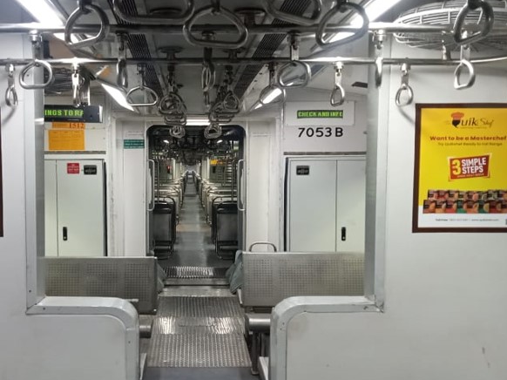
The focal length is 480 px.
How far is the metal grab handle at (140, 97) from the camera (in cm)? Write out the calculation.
Edges: (126, 97), (158, 97)
Real size ≈ 19.2 cm
Apparent size = 158 − 126 = 32 px
Depth = focal length × real size ÷ apparent size = 480 × 19.2 ÷ 32 = 288.0 cm
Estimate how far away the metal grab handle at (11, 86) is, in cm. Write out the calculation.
Edges: (11, 63), (11, 108)
Real size ≈ 26.5 cm
Apparent size = 108 − 63 = 45 px
Depth = focal length × real size ÷ apparent size = 480 × 26.5 ÷ 45 = 282.7 cm
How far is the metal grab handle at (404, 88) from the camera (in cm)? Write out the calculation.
Edges: (406, 64), (401, 107)
Real size ≈ 26.6 cm
Apparent size = √((406 − 401)² + (107 − 64)²) = 43 px
Depth = focal length × real size ÷ apparent size = 480 × 26.6 ÷ 43 = 296.9 cm
